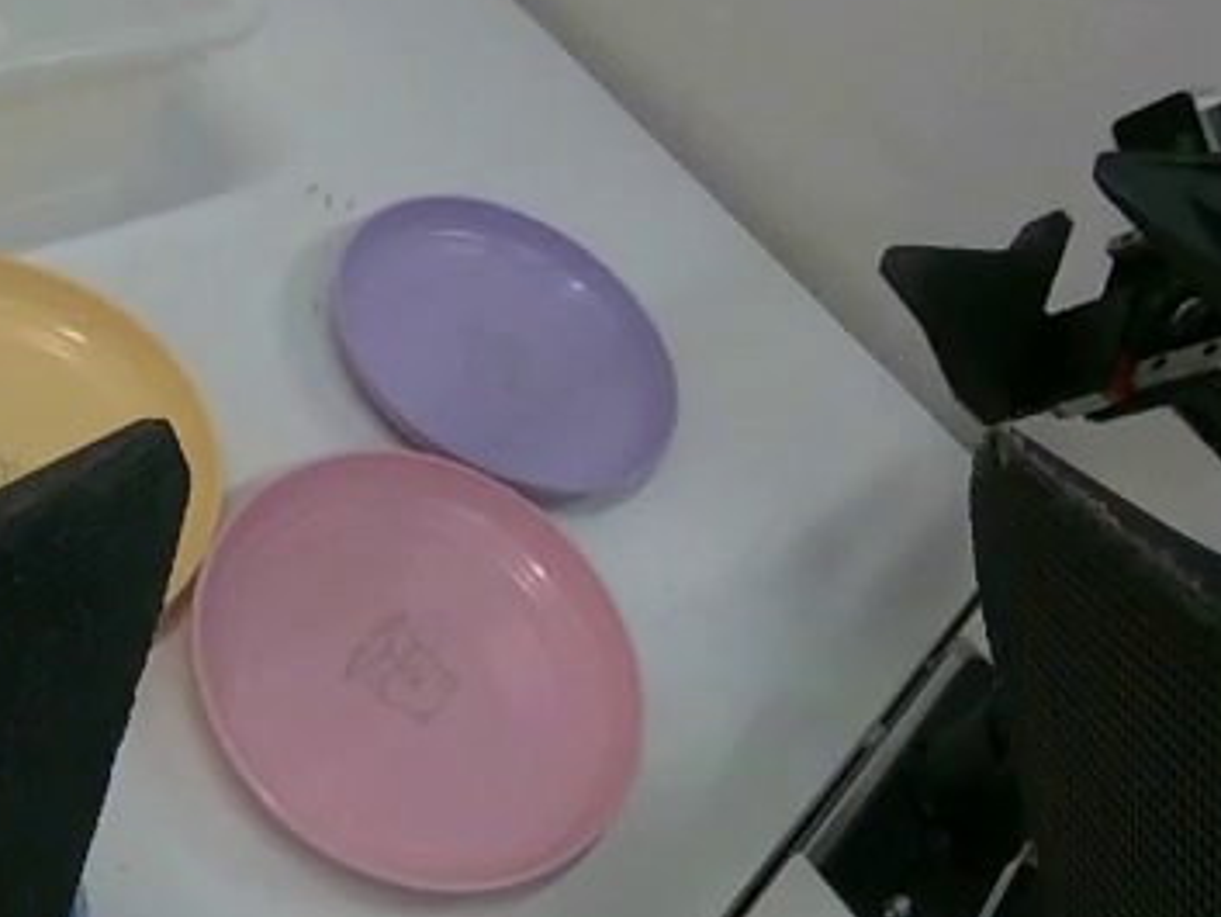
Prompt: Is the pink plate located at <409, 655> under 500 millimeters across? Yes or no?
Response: Yes.

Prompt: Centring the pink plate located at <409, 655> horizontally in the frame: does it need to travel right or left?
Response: Right.

